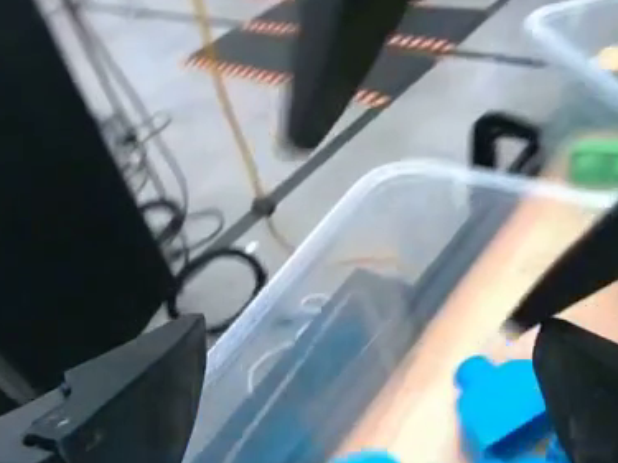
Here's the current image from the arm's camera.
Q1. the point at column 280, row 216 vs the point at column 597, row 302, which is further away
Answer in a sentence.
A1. Out of the point at column 280, row 216 and the point at column 597, row 302, the one further from the camera is the point at column 280, row 216.

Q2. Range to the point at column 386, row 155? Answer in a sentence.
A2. The camera sees the point at column 386, row 155 at a depth of 2.17 metres.

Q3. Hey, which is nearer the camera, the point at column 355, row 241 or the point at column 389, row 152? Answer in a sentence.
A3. Comparing the point at column 355, row 241 and the point at column 389, row 152, the smaller distance from the camera belongs to the point at column 355, row 241.

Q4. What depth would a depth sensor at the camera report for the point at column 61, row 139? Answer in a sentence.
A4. From where the picture was taken, the point at column 61, row 139 is about 1.20 metres away.

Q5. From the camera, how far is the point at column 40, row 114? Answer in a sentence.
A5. The distance from the camera to the point at column 40, row 114 is 1.15 metres.

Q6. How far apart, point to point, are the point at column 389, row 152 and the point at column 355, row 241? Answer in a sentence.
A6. The straight-line distance between the point at column 389, row 152 and the point at column 355, row 241 is 1.96 metres.

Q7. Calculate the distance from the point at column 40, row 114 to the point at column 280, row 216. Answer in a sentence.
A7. The point at column 280, row 216 lies at a distance from the point at column 40, row 114 of about 1.00 metres.

